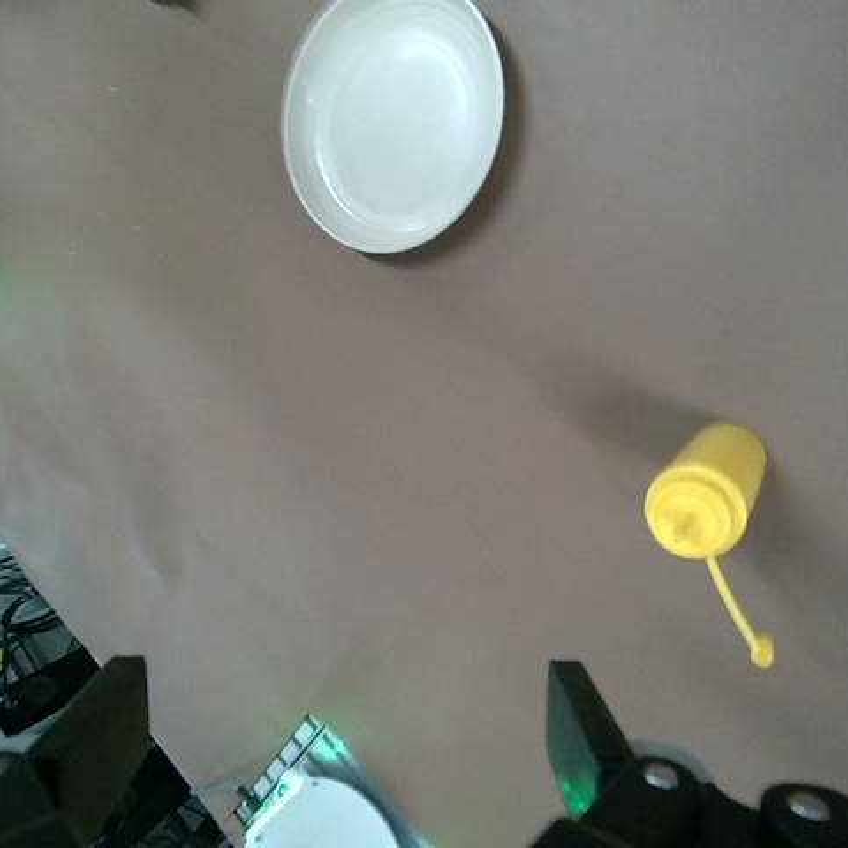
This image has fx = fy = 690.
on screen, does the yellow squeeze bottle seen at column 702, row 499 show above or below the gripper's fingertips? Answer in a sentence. The yellow squeeze bottle seen at column 702, row 499 appears above the gripper's fingertips in the 2D image.
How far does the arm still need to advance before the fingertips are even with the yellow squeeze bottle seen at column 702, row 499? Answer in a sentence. The gripper's remaining advance to be level with the yellow squeeze bottle seen at column 702, row 499 is 0.160 meters.
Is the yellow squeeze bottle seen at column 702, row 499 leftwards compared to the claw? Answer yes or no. no
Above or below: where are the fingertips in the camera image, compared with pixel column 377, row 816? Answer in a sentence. The fingertips appear above pixel column 377, row 816 in the camera image.
